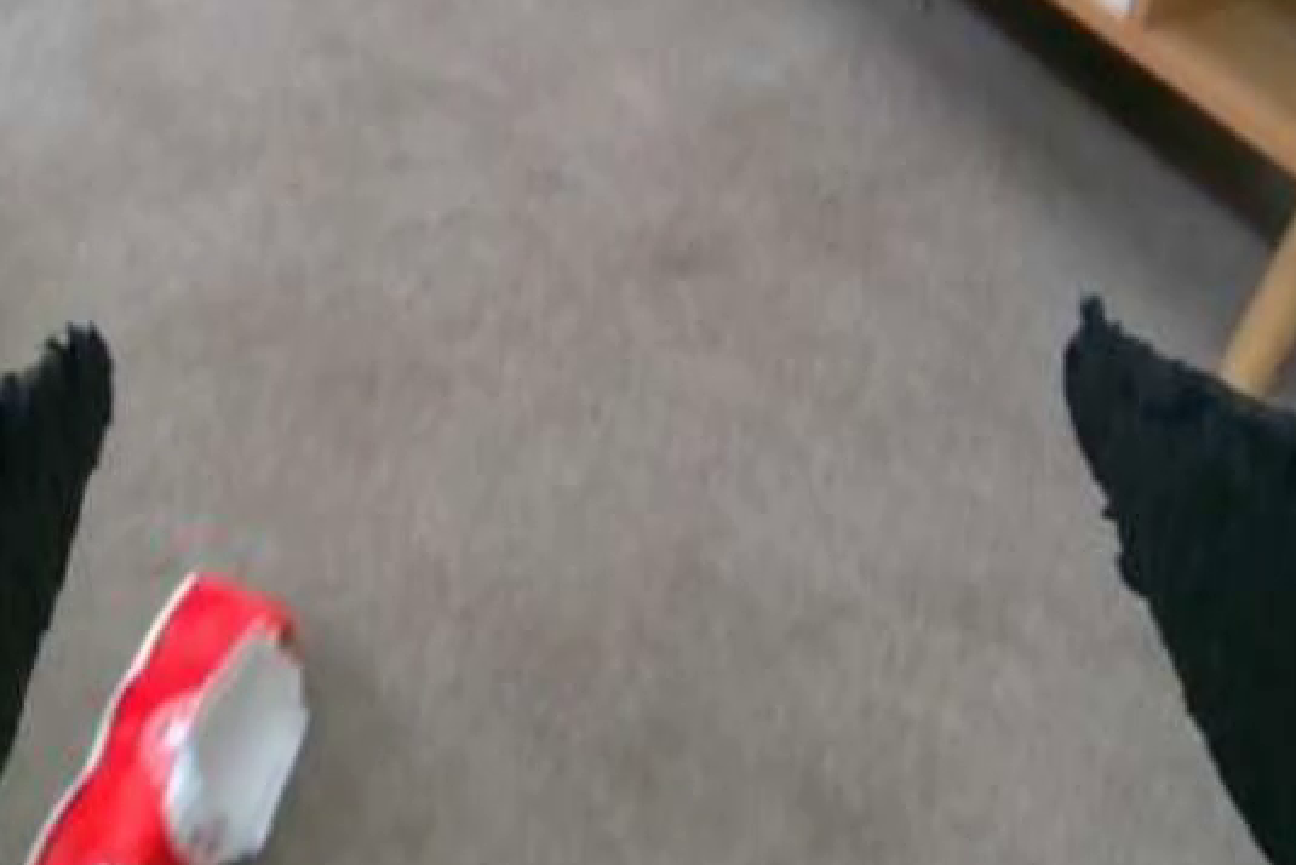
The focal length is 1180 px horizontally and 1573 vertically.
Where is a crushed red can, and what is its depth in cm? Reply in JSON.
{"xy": [173, 805], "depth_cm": 56.3}
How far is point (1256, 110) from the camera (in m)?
0.820
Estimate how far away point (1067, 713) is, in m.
0.693
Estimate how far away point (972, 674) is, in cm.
70.6
